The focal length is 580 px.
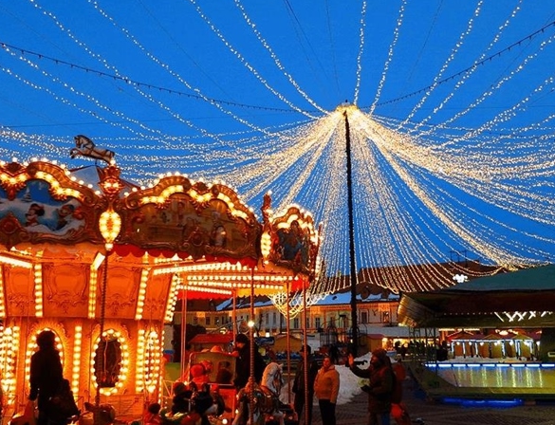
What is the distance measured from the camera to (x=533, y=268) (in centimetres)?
2088

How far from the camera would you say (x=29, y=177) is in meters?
7.22

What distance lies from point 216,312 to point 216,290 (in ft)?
140

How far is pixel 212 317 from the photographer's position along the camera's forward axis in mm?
58507

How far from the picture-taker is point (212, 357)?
13091mm

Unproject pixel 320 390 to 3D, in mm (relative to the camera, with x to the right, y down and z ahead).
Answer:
(751, 3133, 10109)

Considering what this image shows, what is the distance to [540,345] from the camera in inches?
1188

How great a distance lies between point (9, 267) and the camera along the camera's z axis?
1045 cm

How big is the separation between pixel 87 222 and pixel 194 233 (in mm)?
1418

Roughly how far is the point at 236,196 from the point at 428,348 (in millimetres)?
17784

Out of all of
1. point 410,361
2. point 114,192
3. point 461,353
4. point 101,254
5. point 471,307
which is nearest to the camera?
point 114,192

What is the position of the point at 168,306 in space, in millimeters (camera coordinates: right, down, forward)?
(-2197, 1901, 11546)

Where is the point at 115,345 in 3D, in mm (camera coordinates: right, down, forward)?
(-3005, 2469, 10575)

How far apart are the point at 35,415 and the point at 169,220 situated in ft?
9.97

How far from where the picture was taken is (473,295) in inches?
713

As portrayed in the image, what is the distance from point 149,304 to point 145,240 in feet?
12.6

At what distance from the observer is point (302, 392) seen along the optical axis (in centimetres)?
1109

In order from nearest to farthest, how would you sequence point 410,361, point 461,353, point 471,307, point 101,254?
point 101,254 < point 471,307 < point 410,361 < point 461,353

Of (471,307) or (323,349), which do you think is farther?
(323,349)

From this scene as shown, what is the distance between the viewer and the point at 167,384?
40.6 ft

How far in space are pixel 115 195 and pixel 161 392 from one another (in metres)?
5.20

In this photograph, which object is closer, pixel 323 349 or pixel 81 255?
pixel 81 255

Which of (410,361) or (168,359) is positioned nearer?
(168,359)
